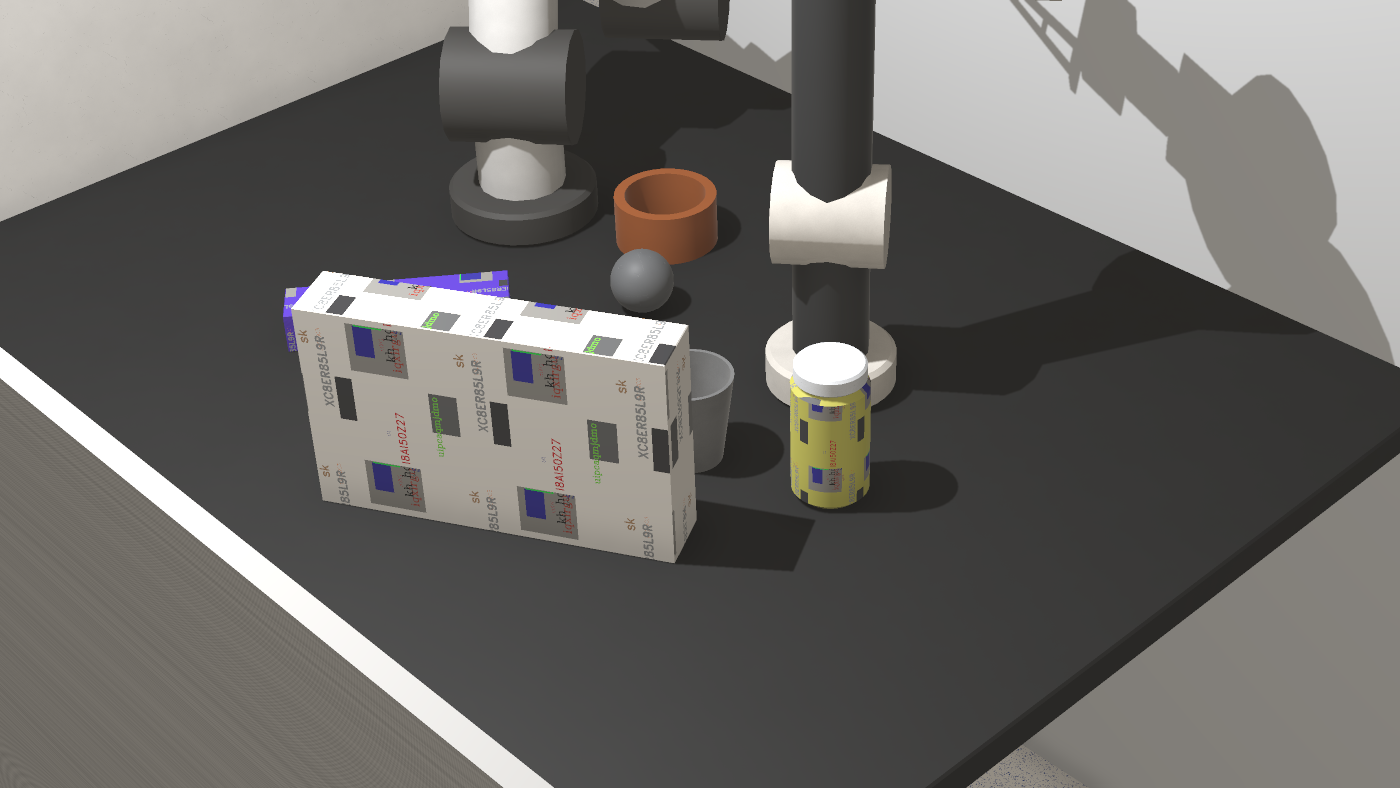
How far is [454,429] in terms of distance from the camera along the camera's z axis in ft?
5.457

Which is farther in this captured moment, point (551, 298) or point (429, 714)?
point (551, 298)

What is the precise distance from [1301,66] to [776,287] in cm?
49.8

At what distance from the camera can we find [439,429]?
166.8 cm

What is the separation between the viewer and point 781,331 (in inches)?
73.47

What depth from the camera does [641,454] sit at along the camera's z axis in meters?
1.620

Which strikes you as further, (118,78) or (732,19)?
(732,19)

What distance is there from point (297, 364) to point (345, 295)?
0.273 m

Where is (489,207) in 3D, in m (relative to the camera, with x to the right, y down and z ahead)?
(-0.197, -0.175, 2.054)

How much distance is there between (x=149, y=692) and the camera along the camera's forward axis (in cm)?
162.0

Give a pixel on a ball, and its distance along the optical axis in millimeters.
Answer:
(642, 280), 1924 millimeters

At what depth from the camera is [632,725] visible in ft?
5.018

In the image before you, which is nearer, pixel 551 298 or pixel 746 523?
pixel 746 523

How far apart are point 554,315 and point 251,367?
40.4cm

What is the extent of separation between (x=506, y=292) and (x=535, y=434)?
31.2 centimetres

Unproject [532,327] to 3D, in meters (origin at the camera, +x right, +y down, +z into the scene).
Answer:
(-0.123, -0.049, 1.612)

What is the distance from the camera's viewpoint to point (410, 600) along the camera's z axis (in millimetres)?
1647

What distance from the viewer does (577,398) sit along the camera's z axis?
5.277 ft
